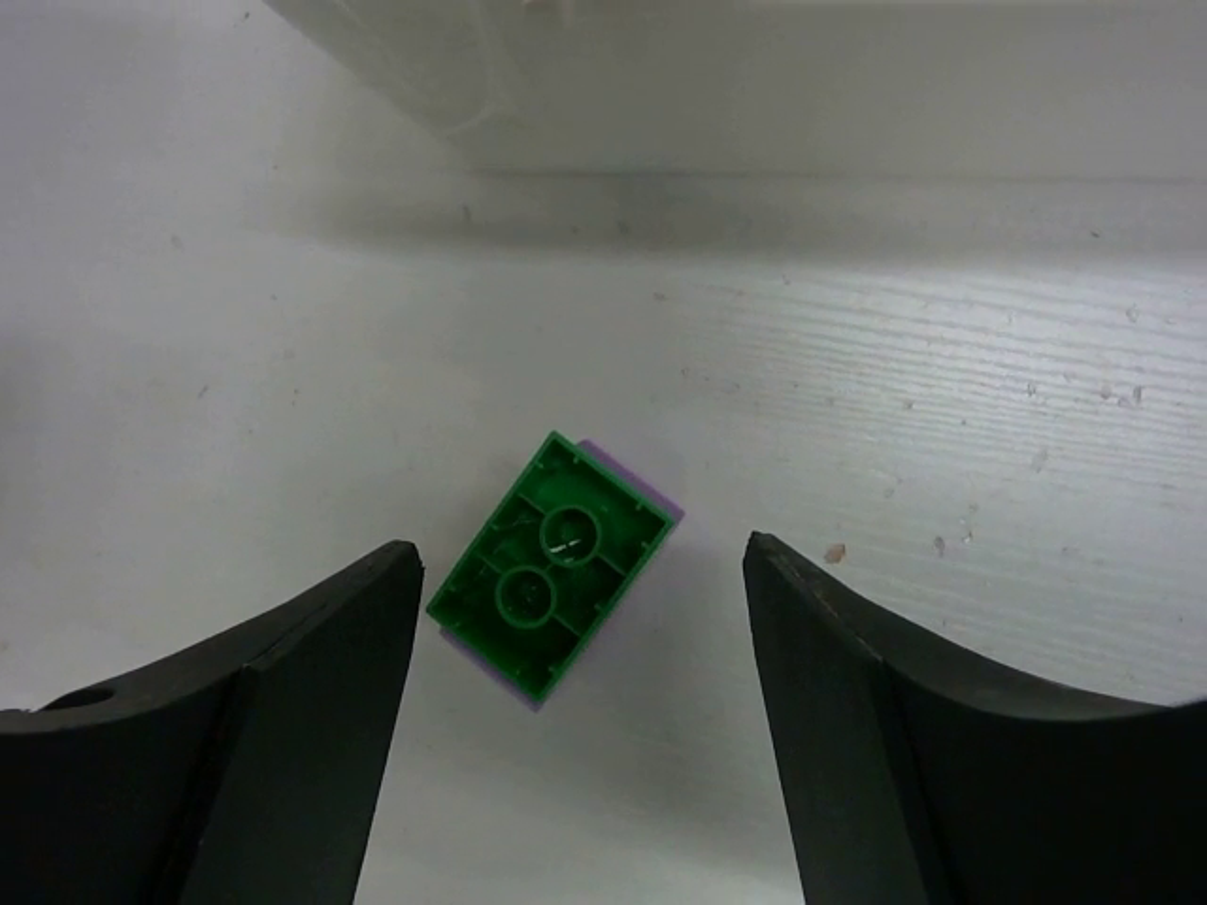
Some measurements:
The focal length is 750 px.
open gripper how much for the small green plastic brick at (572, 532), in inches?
Looks like 1.2 in.
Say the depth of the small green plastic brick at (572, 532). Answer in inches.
6.2 in.
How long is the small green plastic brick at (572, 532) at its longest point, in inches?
I make the small green plastic brick at (572, 532) about 1.9 in.
